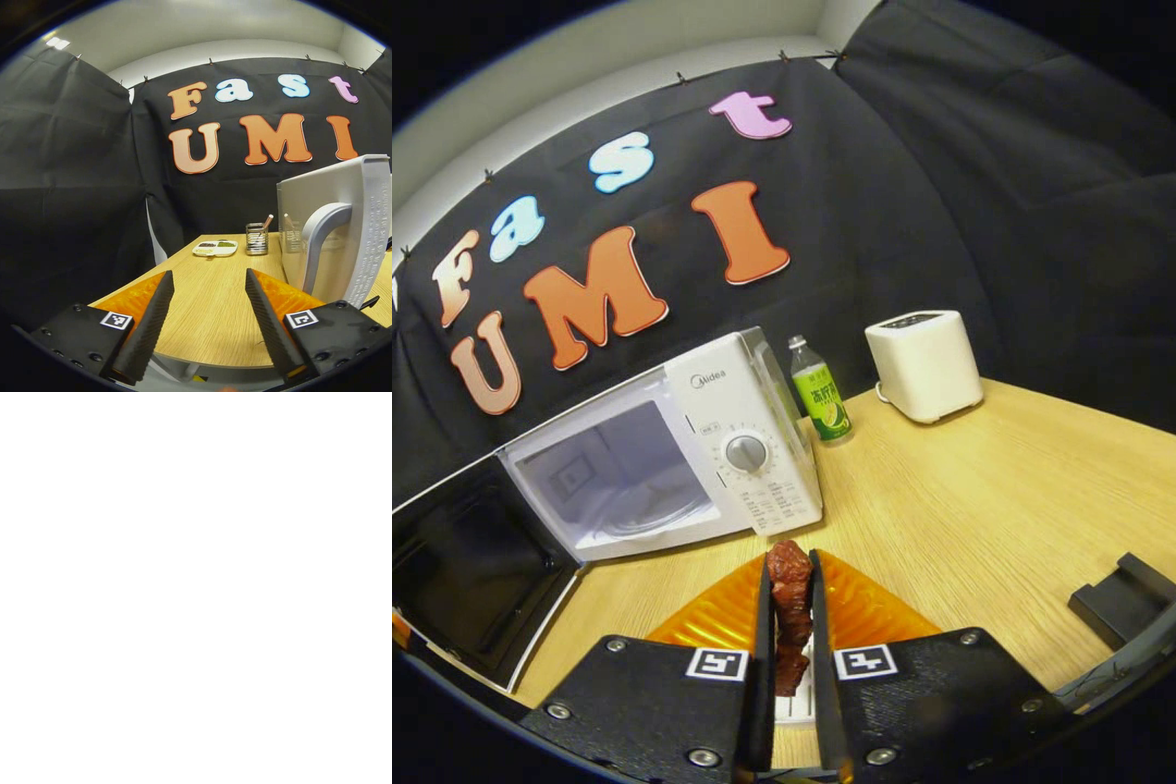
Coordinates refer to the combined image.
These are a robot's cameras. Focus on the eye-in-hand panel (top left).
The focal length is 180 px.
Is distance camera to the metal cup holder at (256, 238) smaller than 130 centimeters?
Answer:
Yes.
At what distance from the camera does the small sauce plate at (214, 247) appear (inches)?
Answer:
The depth is 25.1 inches.
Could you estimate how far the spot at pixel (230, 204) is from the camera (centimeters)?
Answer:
Close to 95.2 centimeters.
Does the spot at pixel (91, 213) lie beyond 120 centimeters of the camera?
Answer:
No.
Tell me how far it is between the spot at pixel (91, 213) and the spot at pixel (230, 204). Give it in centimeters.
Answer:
approx 71.9 centimeters
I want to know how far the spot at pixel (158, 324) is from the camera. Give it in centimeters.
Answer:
The spot at pixel (158, 324) sits about 8.2 centimeters away.
